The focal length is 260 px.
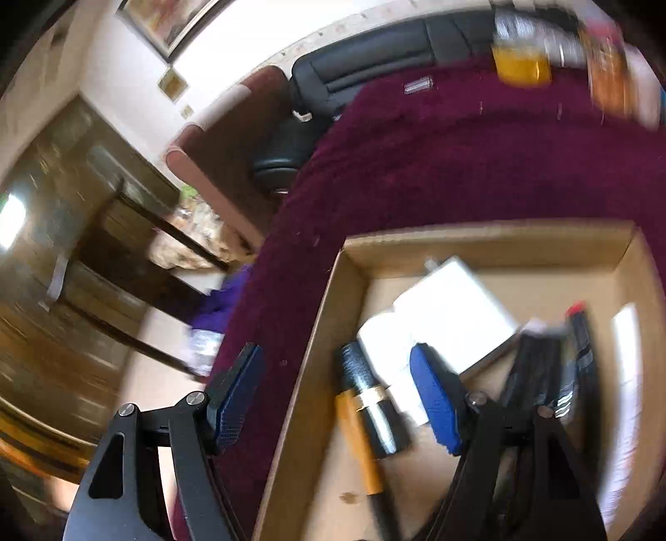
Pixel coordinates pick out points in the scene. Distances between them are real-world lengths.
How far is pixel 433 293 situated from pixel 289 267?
0.146 m

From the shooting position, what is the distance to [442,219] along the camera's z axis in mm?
188

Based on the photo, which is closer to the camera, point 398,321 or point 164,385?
point 398,321

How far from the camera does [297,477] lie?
12.4 centimetres

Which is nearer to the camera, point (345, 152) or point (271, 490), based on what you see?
point (271, 490)

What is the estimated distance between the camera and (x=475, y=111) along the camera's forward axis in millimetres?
235

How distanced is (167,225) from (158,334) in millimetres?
1769

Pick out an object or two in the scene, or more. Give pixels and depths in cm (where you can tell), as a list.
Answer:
- cardboard box (491, 238): 12.4 cm
- gold band (370, 403)

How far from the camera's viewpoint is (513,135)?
18.9cm

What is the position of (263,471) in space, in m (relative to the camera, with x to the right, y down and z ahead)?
(-0.053, 0.141, 0.145)

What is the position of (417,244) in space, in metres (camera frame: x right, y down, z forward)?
(0.051, -0.022, 0.151)

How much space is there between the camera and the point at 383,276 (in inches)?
7.29

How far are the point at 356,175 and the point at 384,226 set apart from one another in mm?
90

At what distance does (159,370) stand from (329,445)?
217.1 cm

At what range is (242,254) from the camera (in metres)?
1.457

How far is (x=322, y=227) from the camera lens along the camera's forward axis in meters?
0.246

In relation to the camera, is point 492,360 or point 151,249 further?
point 151,249

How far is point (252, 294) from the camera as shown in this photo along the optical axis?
244 millimetres
